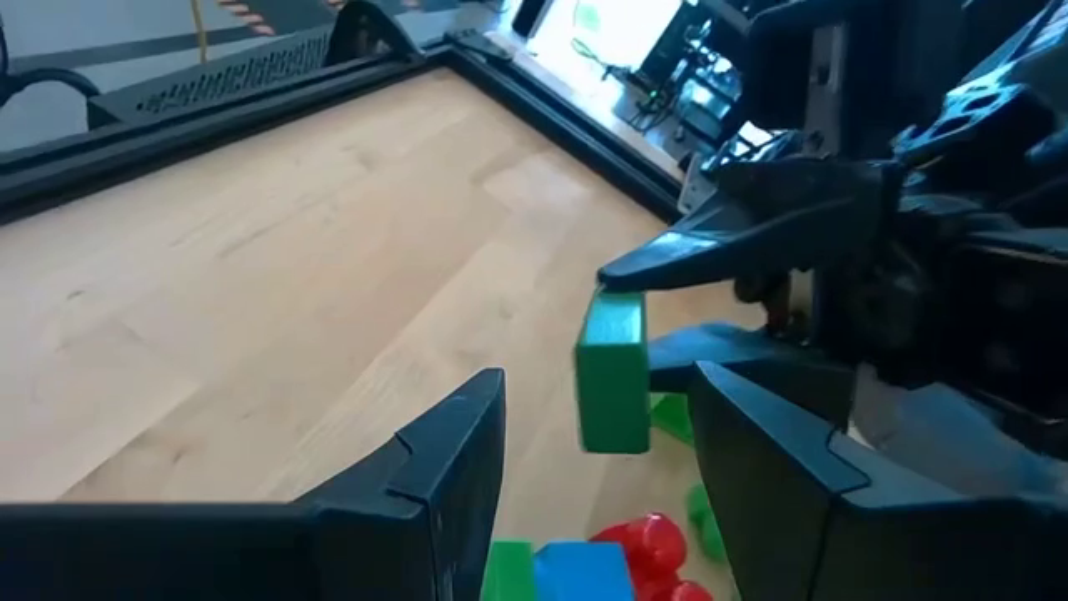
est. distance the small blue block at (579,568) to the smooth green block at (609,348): 15.8 centimetres
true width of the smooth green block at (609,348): 1.4 centimetres
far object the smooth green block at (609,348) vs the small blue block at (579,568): the small blue block
